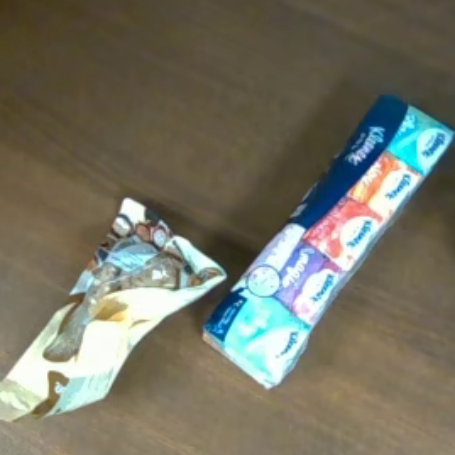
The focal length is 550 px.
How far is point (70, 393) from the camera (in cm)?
40.9
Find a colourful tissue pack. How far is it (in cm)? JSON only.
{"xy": [266, 317], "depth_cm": 42.0}
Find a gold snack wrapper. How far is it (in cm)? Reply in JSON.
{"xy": [149, 274], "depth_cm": 43.7}
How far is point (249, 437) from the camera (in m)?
0.458
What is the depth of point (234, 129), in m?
0.528
